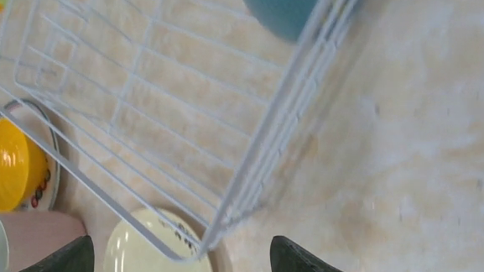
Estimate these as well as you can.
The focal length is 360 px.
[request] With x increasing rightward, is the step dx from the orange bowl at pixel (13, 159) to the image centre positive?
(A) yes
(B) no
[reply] A
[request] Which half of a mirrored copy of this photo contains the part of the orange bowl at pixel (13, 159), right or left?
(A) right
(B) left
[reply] A
